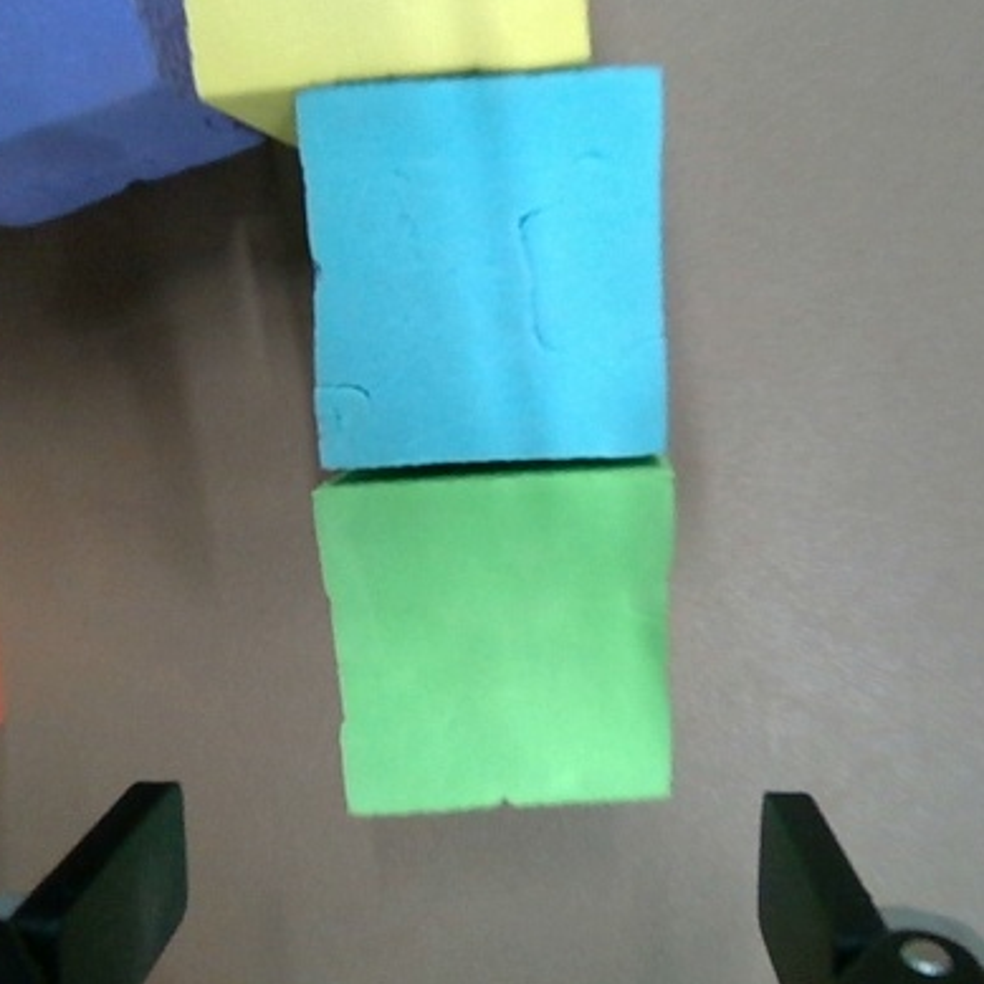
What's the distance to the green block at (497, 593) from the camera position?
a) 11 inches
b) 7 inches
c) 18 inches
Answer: b
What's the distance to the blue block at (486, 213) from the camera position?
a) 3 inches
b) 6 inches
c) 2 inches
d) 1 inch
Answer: b
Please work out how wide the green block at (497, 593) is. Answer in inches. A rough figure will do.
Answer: 2 inches
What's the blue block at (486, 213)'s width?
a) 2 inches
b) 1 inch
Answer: a
